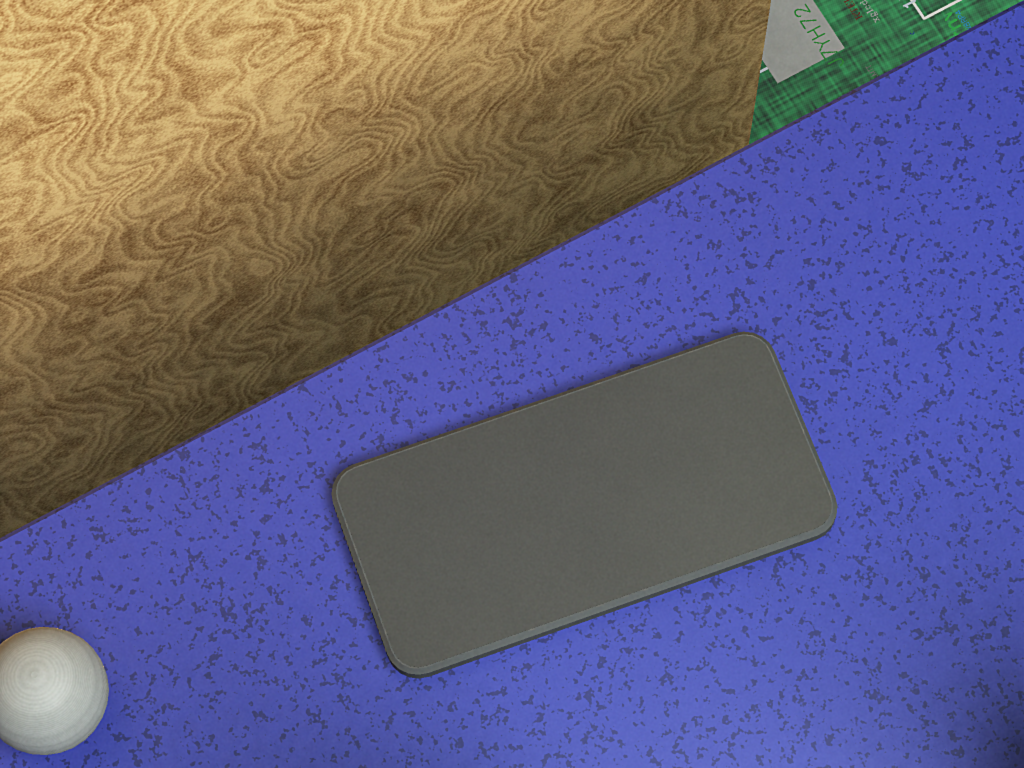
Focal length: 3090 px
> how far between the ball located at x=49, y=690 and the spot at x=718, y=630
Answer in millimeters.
Approximately 213 millimetres.
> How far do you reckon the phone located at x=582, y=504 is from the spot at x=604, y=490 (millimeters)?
Approximately 9 millimetres.
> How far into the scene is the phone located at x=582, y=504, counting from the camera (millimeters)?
Approximately 993 millimetres.
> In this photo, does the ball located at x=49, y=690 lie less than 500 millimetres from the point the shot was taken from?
Nope.
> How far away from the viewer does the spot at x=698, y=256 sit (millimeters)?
Approximately 1031 millimetres.
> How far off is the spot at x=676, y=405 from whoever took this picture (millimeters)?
Approximately 1004 millimetres.
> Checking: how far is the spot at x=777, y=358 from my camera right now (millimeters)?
Approximately 1011 millimetres.
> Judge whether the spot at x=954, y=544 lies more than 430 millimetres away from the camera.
Yep.
